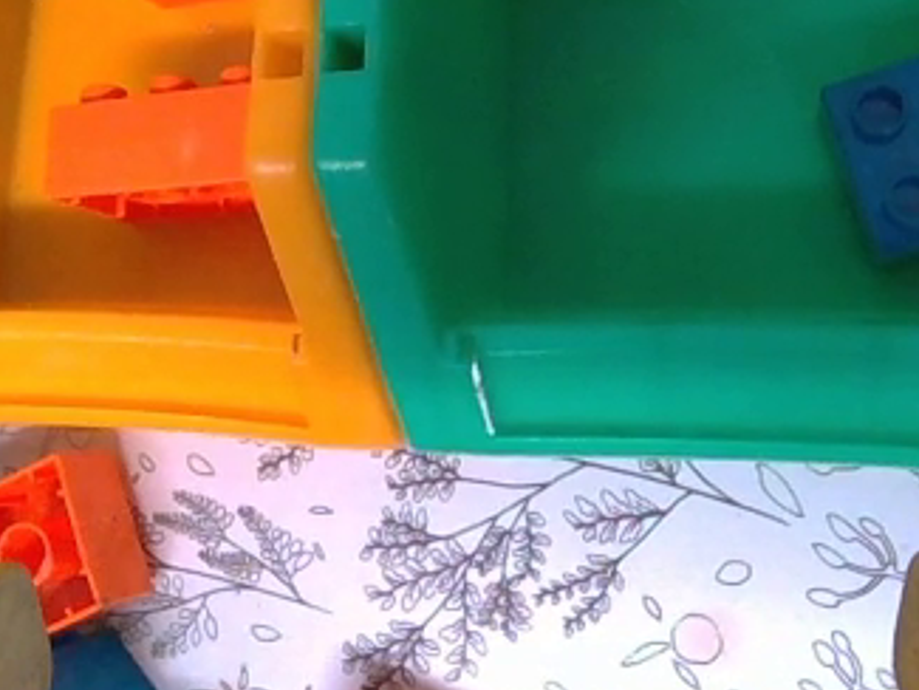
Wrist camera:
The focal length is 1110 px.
<question>Looking at this wrist camera image, in which direction, left or right, would the green bin at pixel [787, 360] have to be shifted to sit in line with the gripper?
A. right
B. left</question>
<answer>B</answer>
<question>Assess: does a 160 millimetres forward motion of the gripper take the fingertips past the green bin at pixel [787, 360]?
A. Yes
B. No</question>
<answer>A</answer>
